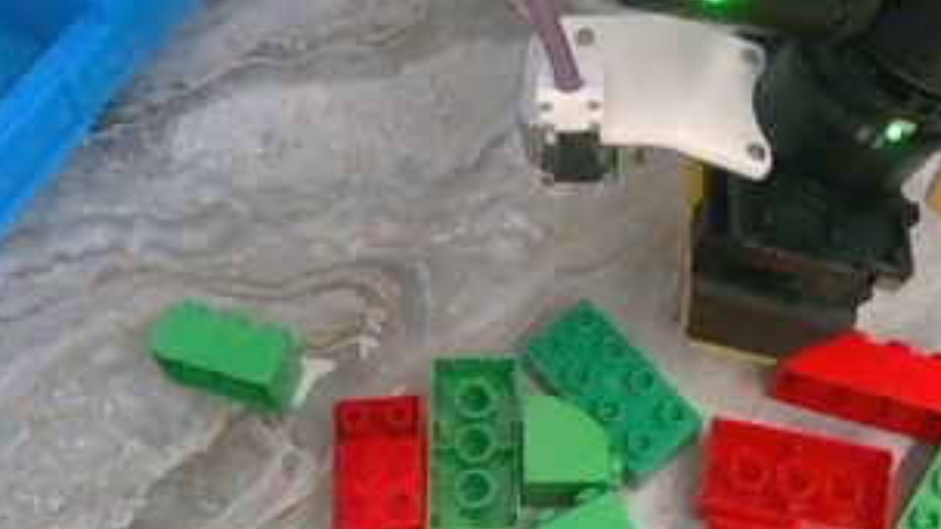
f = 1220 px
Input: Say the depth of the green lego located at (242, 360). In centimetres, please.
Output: 42.8 cm
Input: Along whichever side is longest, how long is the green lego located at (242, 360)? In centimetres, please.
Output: 5.3 cm
